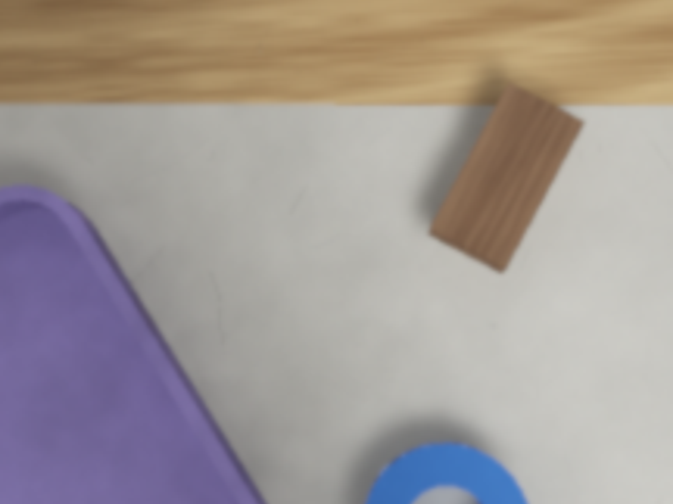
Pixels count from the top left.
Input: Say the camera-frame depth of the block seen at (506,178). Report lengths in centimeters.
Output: 43.7 centimeters
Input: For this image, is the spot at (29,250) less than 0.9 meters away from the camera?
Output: yes
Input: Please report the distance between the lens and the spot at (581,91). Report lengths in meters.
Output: 0.462 meters
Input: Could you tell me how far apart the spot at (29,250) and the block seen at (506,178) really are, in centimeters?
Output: 19.0 centimeters
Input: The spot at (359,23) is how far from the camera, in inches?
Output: 18.5 inches
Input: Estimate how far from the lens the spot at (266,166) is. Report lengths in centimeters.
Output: 46.4 centimeters
